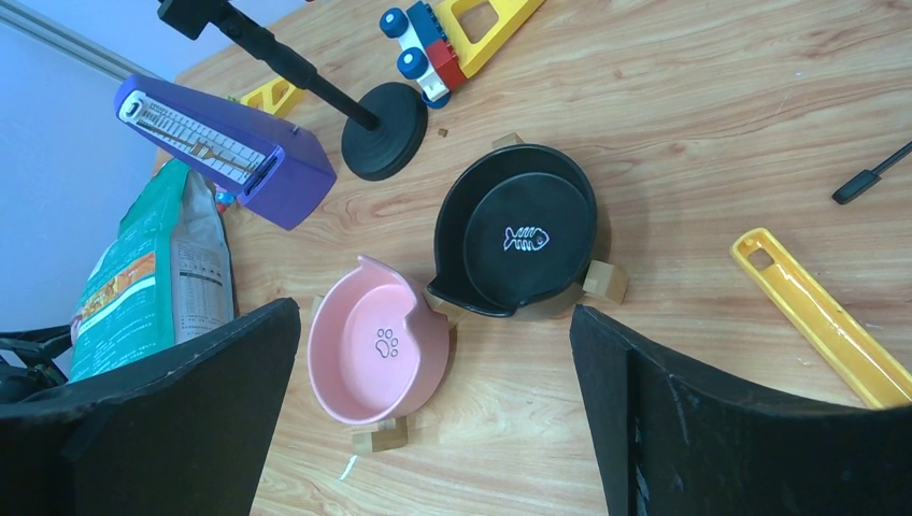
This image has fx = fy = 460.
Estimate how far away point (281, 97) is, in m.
0.628
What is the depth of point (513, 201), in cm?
36.2
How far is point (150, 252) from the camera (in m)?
0.532
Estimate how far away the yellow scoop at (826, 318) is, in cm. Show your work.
Physical size ≈ 2.3 cm
Edge pixels: (807, 336), (840, 306)
Apparent size = √((840 − 807)² + (336 − 306)²) = 45 px
Distance = focal length × physical size / apparent size = 460 × 2.3 / 45 = 23.5 cm
